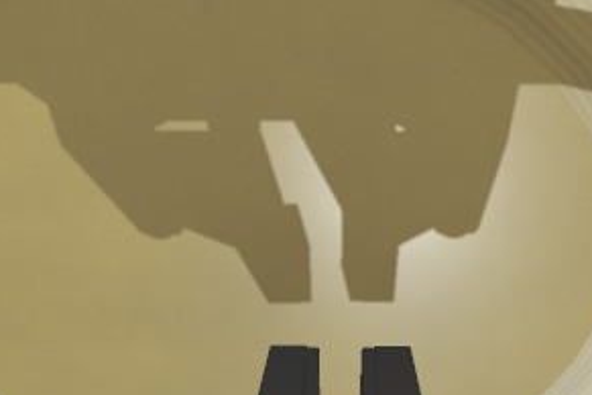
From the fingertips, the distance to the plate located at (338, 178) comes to 4 centimeters.
